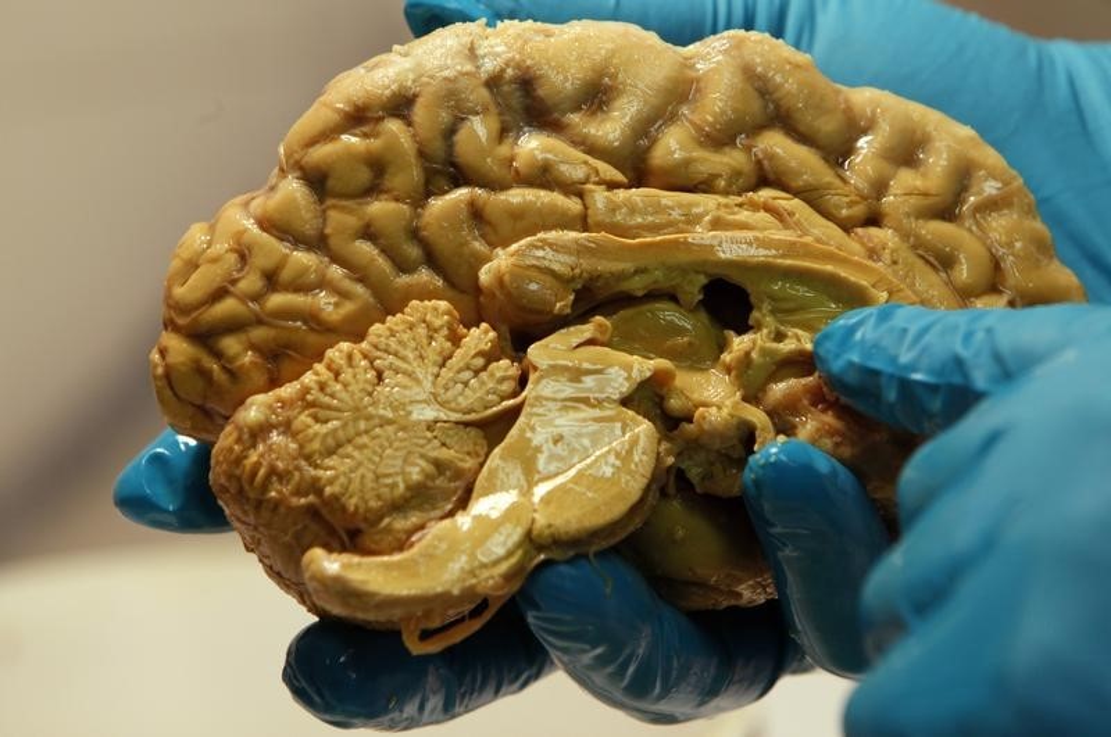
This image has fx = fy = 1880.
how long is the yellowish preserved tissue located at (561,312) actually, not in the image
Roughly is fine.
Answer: It's 15 centimetres long.
